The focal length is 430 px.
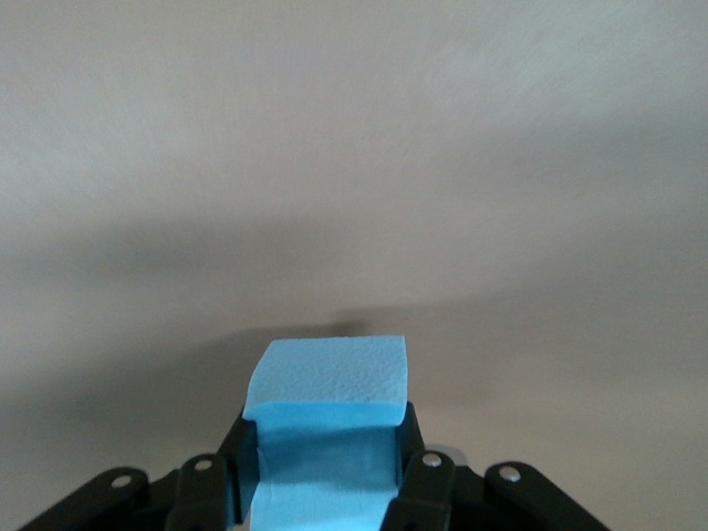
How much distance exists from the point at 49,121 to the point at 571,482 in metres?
0.376

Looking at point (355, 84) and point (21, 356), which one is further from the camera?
point (21, 356)

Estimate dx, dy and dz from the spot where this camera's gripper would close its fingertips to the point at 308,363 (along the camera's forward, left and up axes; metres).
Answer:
(-0.001, 0.008, 0.023)

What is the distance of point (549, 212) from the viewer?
0.233 metres

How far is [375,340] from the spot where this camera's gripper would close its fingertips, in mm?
38

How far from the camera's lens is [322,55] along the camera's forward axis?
0.703 feet

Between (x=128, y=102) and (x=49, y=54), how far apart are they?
4.4cm

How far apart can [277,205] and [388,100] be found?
0.081m

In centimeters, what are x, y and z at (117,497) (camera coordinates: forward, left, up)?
(10.0, 5.6, -5.4)

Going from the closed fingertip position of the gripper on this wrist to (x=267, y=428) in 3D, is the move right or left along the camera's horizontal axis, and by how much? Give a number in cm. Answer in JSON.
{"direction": "left", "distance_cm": 1.8}

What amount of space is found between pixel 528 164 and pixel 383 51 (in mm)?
95

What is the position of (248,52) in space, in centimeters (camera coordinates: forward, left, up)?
(21.4, 5.5, 10.8)

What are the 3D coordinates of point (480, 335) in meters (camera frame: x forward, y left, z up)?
(0.252, -0.073, -0.040)

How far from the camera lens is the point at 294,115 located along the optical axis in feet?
0.727

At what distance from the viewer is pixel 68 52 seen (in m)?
0.214

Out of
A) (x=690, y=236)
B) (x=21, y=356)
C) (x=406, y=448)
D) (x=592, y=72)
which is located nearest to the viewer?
(x=406, y=448)

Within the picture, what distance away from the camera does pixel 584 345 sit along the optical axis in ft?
0.829

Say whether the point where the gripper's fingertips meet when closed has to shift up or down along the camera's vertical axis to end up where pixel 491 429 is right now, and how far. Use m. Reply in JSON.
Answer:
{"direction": "down", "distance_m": 0.042}

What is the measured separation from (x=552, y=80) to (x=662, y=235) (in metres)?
0.106

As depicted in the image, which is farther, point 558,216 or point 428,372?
point 428,372

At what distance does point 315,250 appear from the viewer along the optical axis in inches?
9.45

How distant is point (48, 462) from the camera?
27.4cm

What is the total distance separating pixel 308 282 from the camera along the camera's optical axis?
24.5 cm

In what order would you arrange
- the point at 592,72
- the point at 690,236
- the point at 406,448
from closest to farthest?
the point at 406,448
the point at 592,72
the point at 690,236

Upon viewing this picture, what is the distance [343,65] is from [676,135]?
177 mm

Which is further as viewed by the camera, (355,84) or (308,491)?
(355,84)

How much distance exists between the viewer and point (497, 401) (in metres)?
0.263
